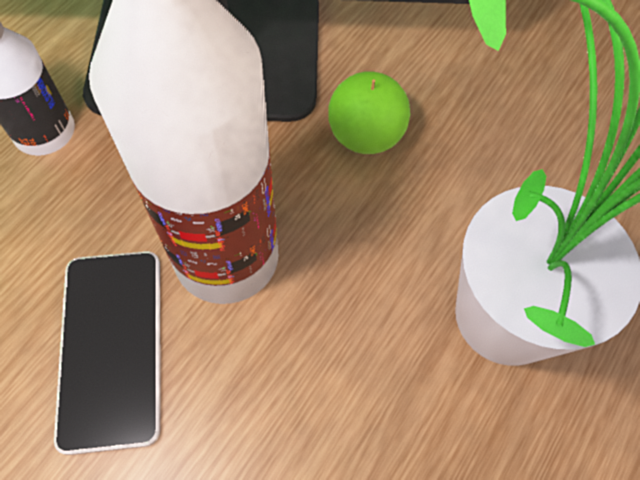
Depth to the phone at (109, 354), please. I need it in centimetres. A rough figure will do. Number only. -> 49
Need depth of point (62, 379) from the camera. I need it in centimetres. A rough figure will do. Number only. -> 48
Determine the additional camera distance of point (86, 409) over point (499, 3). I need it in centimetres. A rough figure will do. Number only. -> 28
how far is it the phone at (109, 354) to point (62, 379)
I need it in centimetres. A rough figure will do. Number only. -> 4
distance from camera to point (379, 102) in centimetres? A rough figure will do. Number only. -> 53
